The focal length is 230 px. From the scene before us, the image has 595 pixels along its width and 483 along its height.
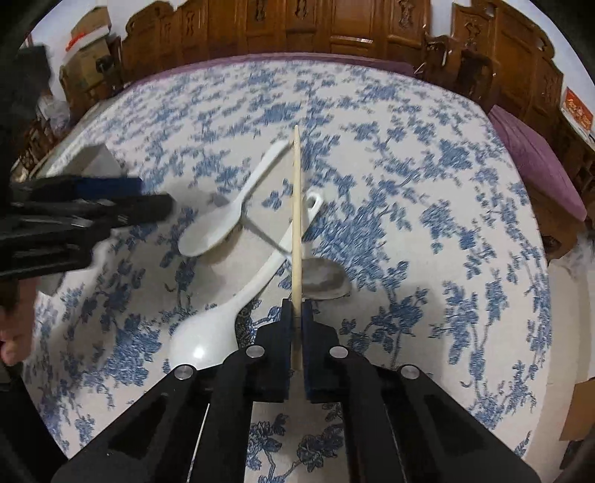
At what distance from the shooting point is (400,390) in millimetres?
59

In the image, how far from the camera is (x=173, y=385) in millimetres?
56

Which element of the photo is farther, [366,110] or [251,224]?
[366,110]

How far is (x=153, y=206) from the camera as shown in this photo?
0.114m

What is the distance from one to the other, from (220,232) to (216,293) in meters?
0.045

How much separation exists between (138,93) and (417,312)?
0.852 m

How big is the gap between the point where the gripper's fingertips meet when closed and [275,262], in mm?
44

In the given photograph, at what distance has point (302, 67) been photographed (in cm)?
36.6

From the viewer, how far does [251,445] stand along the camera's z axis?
10.1 cm

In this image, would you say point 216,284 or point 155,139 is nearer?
point 216,284

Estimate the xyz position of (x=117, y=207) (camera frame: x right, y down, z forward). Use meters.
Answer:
(-0.092, -0.022, 0.090)

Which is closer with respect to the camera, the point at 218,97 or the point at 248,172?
the point at 248,172

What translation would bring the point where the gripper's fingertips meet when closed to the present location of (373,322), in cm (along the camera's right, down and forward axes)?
(4.9, 0.9, 0.6)

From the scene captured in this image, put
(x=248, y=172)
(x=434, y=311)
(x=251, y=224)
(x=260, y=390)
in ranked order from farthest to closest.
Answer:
(x=248, y=172), (x=251, y=224), (x=434, y=311), (x=260, y=390)

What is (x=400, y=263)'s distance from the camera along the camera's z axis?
0.154 metres

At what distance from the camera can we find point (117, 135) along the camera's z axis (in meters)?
0.313

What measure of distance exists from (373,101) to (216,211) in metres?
0.278

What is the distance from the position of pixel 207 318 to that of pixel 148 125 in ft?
1.238

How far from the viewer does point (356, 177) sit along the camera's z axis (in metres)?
0.194

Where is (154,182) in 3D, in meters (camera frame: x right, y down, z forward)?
(-0.161, -0.077, 0.216)

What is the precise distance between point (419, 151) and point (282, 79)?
0.922 ft

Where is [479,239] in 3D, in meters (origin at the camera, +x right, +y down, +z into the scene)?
(0.164, -0.010, 0.157)

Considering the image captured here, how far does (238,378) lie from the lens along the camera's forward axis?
0.063 m

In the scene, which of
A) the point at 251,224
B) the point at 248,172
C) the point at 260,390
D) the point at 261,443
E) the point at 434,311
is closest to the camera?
the point at 260,390

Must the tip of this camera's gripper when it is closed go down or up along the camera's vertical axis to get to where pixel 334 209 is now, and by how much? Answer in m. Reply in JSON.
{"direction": "up", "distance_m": 0.069}

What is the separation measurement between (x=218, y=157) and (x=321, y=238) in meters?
0.148

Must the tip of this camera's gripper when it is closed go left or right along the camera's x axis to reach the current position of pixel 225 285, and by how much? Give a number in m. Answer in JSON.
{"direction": "left", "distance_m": 0.050}
